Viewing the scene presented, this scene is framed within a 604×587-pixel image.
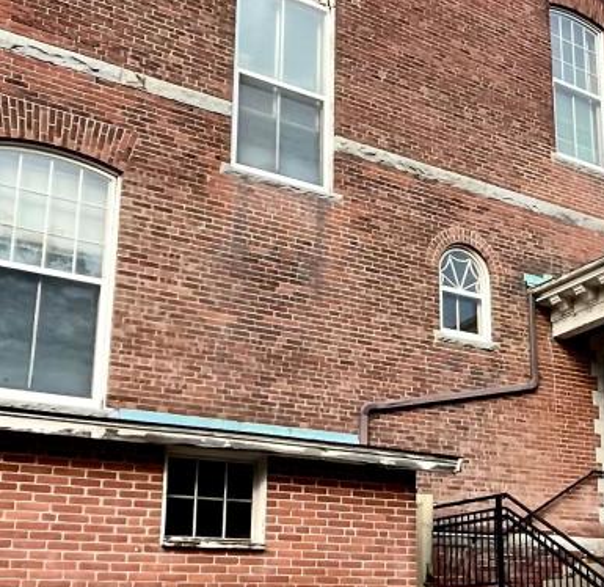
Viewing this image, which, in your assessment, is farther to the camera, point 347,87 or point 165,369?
point 347,87

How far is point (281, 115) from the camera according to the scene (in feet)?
38.9

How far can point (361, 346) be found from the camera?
11.5 metres

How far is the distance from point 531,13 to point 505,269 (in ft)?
13.0

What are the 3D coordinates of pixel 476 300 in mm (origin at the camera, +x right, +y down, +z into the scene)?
(2059, 73, 12842)

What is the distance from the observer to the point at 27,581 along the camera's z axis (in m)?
7.20

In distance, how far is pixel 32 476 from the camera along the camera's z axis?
7406 mm

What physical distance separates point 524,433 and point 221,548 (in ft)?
18.0

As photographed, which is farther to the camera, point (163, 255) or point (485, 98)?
point (485, 98)

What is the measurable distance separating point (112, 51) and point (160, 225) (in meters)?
1.87

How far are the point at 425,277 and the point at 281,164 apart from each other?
215 cm

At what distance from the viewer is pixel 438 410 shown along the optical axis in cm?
1187

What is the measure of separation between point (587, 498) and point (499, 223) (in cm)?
346

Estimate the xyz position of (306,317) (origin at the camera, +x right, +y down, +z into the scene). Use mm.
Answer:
(34, 247, 11129)

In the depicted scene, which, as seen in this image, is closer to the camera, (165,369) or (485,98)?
(165,369)

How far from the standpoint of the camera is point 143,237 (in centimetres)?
1020

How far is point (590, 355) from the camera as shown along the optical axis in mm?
13579

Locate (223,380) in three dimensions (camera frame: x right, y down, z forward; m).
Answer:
(-0.78, 0.84, 10.34)

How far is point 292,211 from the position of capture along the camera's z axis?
448 inches

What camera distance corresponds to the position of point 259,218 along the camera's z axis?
11.1 meters

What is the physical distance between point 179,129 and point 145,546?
465 cm
